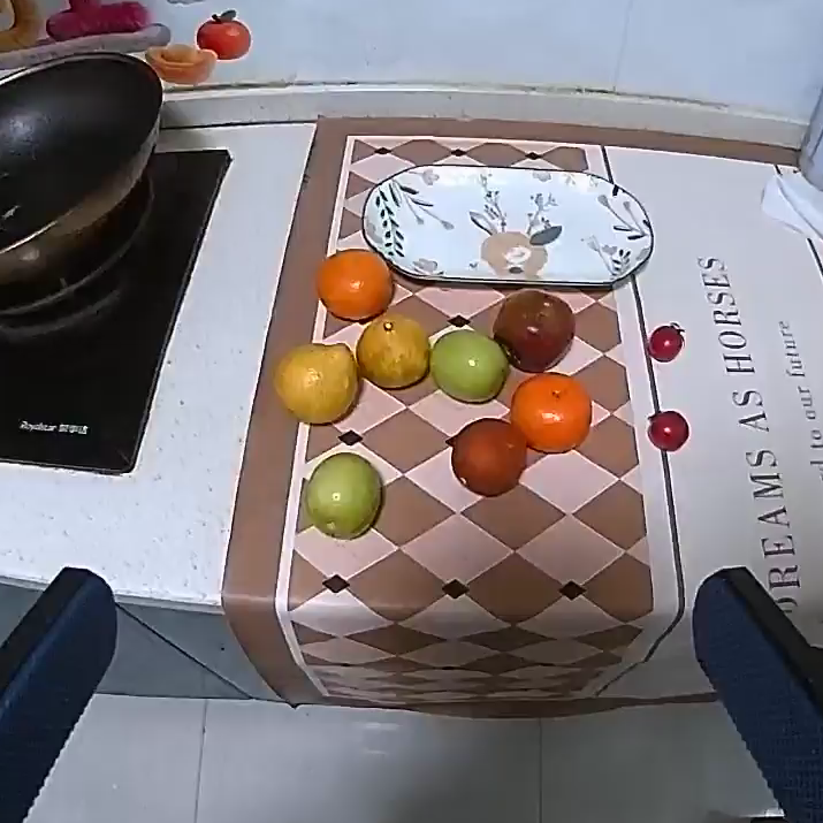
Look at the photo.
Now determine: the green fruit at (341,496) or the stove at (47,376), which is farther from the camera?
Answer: The stove
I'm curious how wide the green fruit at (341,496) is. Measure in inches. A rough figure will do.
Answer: About 2 in
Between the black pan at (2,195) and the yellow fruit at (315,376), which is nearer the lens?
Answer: The yellow fruit
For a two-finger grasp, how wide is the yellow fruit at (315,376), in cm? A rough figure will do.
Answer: About 6 cm
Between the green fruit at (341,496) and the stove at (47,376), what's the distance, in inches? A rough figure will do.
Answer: About 12 in
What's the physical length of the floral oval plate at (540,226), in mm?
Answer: About 281 mm
